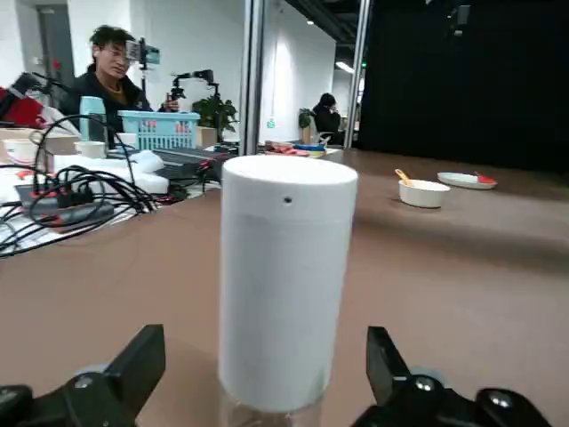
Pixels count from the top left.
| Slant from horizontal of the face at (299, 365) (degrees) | 90 |
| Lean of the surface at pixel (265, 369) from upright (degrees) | 0 |
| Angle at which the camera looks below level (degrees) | 17 |
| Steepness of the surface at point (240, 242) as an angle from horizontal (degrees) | 88 |
